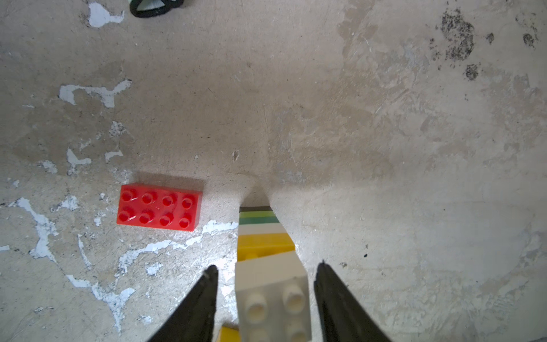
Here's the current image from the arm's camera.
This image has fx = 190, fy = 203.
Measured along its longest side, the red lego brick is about 7 centimetres.
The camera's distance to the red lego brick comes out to 17 centimetres.
